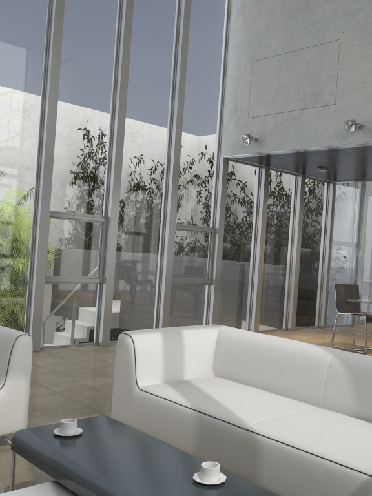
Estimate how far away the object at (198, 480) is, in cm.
228.5
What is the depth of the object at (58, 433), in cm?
272.0
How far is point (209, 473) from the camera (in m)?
2.264
